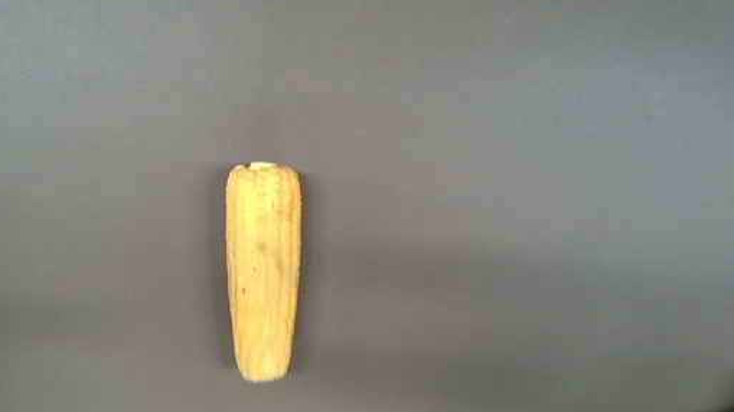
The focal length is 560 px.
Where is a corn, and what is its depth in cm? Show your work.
Position in the image: (264, 192)
Edge pixels: (263, 162), (263, 381)
Apparent span = 381 - 162 = 219 px
Physical span ≈ 15.2 cm
Depth = focal length × physical span / apparent span = 560 × 15.2 / 219 = 38.9 cm
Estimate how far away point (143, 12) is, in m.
0.377
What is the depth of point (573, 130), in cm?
39.7
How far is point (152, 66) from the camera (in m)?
0.385
